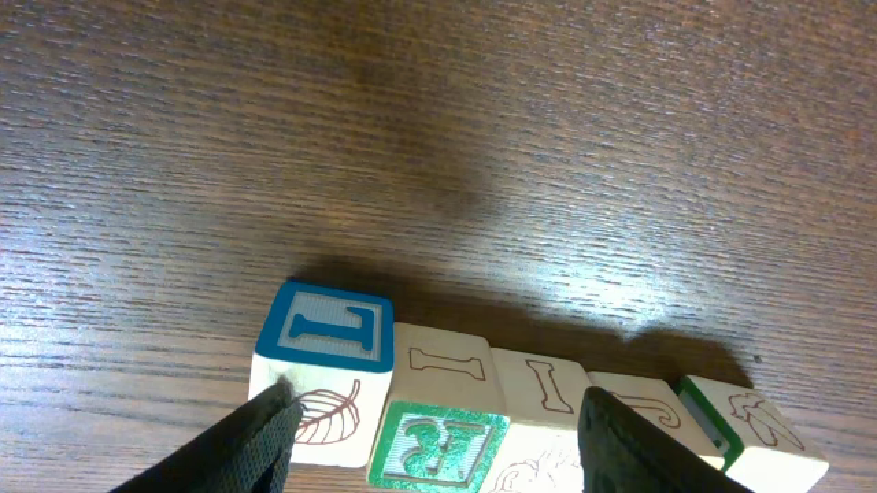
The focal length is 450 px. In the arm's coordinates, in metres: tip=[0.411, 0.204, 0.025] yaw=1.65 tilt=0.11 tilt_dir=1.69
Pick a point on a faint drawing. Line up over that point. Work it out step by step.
Faint drawing: pixel (750, 412)
Going straight down, the gripper lands at: (423, 331)
Error right in the picture: about 0.100 m
Error up in the picture: about -0.031 m
Picture right, in the arm's axes = (cos(yaw), sin(yaw)) = (cos(1.65), sin(1.65)) = (-0.079, 0.997)
Picture up, in the arm's axes = (-sin(yaw), cos(yaw)) = (-0.997, -0.079)
Move = error right * picture right + error up * picture up = 0.100 * (-0.079, 0.997) + (-0.031) * (-0.997, -0.079) = (0.023, 0.102) m
Goal = tip + move = (0.411, 0.204) + (0.023, 0.102) = (0.434, 0.306) m
Distance to move = sqrt(0.023^2 + 0.102^2) = 0.105 m
Lined up already (within 0.02 m)? 0.105 >= 0.02, so no
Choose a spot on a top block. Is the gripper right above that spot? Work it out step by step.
Top block: pixel (326, 329)
Going straight down, the gripper lands at: (423, 331)
Error right in the picture: about -0.023 m
Error up in the picture: about 0.010 m
Picture right, in the arm's axes = (cos(yaw), sin(yaw)) = (cos(1.65), sin(1.65)) = (-0.079, 0.997)
Picture up, in the arm's axes = (-sin(yaw), cos(yaw)) = (-0.997, -0.079)
Move = error right * picture right + error up * picture up = -0.023 * (-0.079, 0.997) + 0.010 * (-0.997, -0.079) = (-0.008, -0.024) m
Goal = tip + move = (0.411, 0.204) + (-0.008, -0.024) = (0.403, 0.180) m
Distance to move = sqrt((-0.008)^2 + (-0.024)^2) = 0.025 m
Lined up (within 0.02 m)? 0.025 >= 0.02, so no
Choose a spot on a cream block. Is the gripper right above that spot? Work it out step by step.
Cream block: pixel (774, 460)
Going straight down, the gripper lands at: (423, 331)
Error right in the picture: about 0.097 m
Error up in the picture: about -0.034 m
Picture right, in the arm's axes = (cos(yaw), sin(yaw)) = (cos(1.65), sin(1.65)) = (-0.079, 0.997)
Picture up, in the arm's axes = (-sin(yaw), cos(yaw)) = (-0.997, -0.079)
Move = error right * picture right + error up * picture up = 0.097 * (-0.079, 0.997) + (-0.034) * (-0.997, -0.079) = (0.026, 0.099) m
Goal = tip + move = (0.411, 0.204) + (0.026, 0.099) = (0.437, 0.303) m
Distance to move = sqrt(0.026^2 + 0.099^2) = 0.102 m
Lined up (within 0.02 m)? 0.102 >= 0.02, so no
